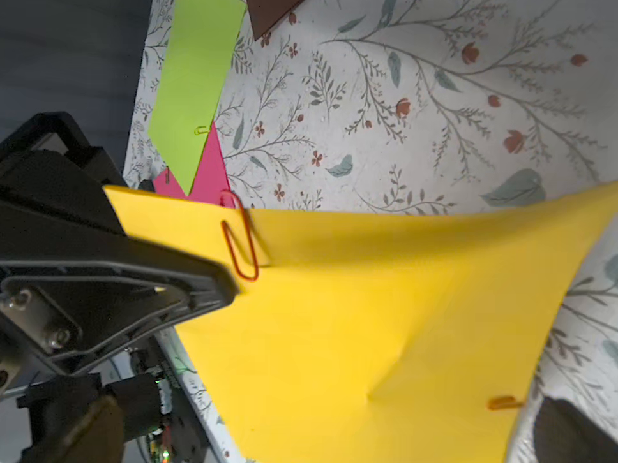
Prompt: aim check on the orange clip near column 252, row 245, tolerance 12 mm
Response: No.

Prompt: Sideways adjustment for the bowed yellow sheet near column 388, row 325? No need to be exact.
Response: Something like 17 mm right.

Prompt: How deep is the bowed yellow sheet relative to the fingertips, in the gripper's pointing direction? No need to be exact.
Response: I'd say 46 mm.

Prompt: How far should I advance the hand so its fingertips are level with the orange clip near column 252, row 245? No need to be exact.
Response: Approximately 43 mm.

